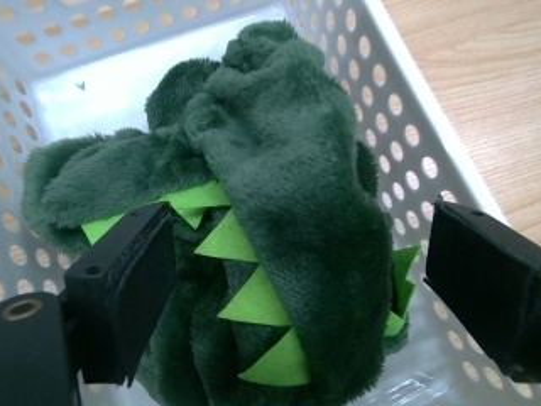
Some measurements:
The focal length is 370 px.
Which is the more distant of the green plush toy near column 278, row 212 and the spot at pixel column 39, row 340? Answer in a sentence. The green plush toy near column 278, row 212, it's more distant.
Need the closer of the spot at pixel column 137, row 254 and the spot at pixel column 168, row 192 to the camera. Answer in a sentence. The spot at pixel column 137, row 254 is in front.
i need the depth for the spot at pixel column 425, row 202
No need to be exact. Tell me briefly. Approximately 148 mm.
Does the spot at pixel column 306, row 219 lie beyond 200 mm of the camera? no
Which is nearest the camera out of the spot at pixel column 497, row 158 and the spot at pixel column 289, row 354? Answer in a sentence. The spot at pixel column 289, row 354 is nearer.
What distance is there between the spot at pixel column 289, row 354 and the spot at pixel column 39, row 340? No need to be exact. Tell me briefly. ~57 mm
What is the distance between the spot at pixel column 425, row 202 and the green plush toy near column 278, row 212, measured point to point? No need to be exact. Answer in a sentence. They're about 82 mm apart.
